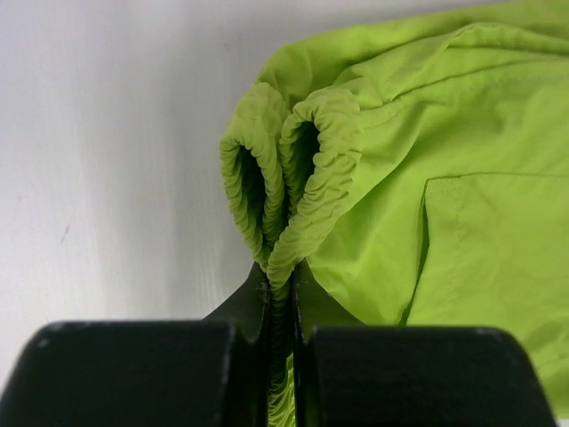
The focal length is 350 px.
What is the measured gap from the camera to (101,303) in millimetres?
224

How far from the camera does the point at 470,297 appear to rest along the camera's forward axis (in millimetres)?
208

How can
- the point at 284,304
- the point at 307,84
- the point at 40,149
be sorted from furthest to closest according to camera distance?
1. the point at 40,149
2. the point at 307,84
3. the point at 284,304

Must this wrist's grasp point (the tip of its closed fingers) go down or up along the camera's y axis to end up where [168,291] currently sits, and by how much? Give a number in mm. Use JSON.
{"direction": "down", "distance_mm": 33}

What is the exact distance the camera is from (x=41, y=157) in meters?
0.195

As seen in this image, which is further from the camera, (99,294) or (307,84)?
(99,294)

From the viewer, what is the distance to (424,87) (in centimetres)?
17.5

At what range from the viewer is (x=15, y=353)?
0.755 feet

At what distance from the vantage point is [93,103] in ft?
0.619

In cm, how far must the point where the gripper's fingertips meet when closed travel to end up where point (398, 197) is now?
7.8

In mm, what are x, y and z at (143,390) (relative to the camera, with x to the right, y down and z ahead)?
(-12, 15, 29)

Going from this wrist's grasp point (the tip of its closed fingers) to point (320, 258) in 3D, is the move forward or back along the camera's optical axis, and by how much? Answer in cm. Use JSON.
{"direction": "forward", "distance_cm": 2.6}

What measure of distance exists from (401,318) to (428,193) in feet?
0.253

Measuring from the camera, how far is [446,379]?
2.9 cm

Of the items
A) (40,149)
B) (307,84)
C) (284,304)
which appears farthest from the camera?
(40,149)

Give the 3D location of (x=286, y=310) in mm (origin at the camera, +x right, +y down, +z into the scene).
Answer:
(0, 28, 101)

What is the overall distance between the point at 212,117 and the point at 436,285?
0.540 feet

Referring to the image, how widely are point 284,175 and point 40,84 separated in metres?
0.164

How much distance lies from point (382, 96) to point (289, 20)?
0.067m

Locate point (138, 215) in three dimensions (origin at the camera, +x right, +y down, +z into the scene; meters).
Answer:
(-0.092, 0.001, 0.208)

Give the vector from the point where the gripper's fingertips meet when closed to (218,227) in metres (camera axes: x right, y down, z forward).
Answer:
(-0.042, -0.009, 0.064)

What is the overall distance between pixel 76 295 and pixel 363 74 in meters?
0.220

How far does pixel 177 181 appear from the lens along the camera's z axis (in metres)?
0.204

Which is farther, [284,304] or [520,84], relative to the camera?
[520,84]

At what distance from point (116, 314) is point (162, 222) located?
7.4 cm

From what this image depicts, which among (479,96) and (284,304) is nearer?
(284,304)

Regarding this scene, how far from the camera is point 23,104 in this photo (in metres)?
0.187
